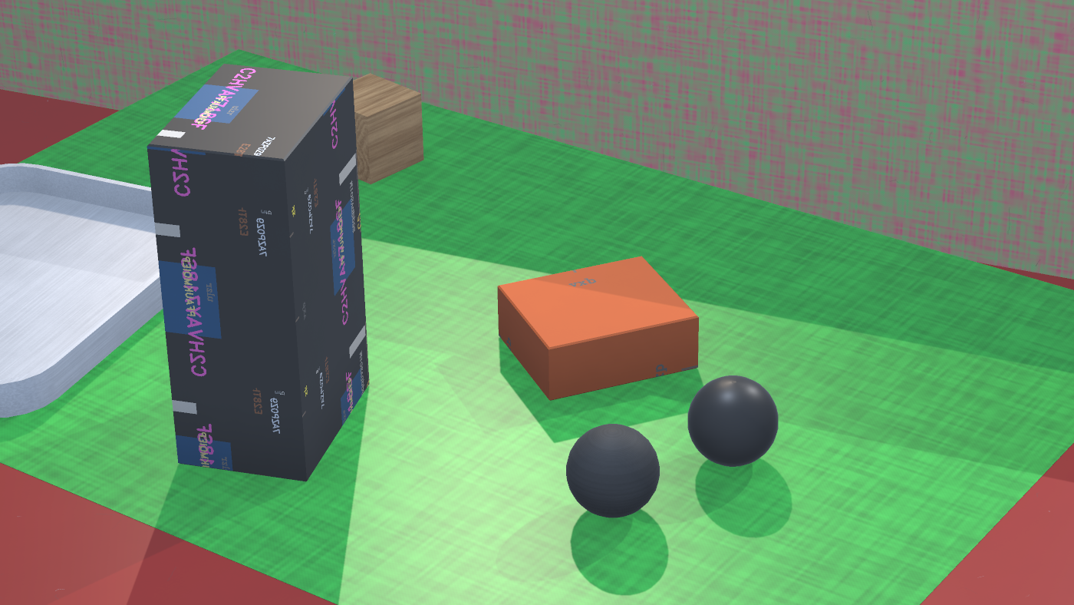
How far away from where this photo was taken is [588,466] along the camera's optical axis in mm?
1156

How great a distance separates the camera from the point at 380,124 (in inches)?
57.88

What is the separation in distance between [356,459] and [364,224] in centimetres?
24.3

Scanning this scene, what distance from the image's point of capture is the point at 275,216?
114.1 centimetres

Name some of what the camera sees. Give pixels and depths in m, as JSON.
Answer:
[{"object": "block", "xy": [386, 127], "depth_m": 1.474}, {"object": "box", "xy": [261, 269], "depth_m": 1.157}]

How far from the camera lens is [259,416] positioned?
1197 mm

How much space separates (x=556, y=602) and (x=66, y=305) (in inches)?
14.53

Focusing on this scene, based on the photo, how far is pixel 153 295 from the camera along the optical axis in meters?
1.345

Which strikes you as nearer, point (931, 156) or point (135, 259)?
point (135, 259)

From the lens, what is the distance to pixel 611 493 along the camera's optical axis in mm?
1154

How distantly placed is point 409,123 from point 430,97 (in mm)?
396

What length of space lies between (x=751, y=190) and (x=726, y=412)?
637 mm

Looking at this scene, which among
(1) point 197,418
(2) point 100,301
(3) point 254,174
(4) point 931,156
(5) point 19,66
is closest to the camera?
(3) point 254,174

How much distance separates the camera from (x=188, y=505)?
1193mm

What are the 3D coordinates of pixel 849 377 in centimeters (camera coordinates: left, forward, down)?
(-15.6, 128.5, 3.7)

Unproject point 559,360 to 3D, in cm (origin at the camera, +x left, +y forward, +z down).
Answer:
(-1.1, 125.9, 2.8)

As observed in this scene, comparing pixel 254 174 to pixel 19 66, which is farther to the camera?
pixel 19 66

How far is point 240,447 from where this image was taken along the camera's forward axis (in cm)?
120.9
